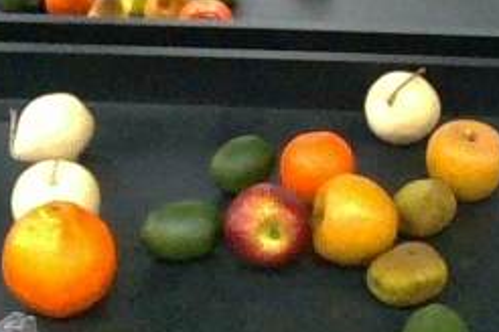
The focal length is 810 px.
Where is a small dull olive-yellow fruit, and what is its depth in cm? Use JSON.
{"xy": [424, 207], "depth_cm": 79.3}
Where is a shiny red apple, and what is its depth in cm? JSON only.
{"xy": [262, 223], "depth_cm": 73.1}
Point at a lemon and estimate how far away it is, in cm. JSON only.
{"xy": [351, 219], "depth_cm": 73.4}
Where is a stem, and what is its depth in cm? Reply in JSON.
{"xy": [469, 134], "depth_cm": 85.9}
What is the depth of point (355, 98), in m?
1.020
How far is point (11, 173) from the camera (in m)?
0.901
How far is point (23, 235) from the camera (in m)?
0.681
